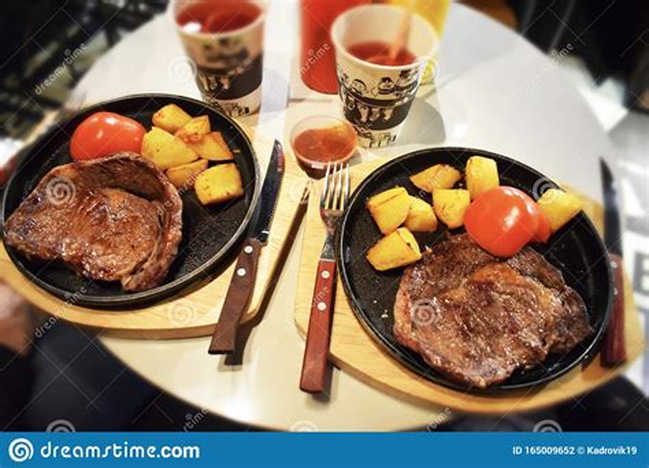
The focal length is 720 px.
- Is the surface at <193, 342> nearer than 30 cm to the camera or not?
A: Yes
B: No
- B
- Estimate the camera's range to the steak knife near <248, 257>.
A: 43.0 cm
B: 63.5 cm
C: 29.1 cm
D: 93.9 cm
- B
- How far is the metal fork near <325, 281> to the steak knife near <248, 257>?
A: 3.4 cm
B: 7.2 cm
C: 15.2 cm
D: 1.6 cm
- B
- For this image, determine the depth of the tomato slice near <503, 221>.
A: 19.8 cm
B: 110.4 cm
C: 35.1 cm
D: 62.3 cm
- D
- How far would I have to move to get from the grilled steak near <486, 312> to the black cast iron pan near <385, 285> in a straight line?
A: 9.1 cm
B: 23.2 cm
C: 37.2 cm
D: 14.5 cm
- A
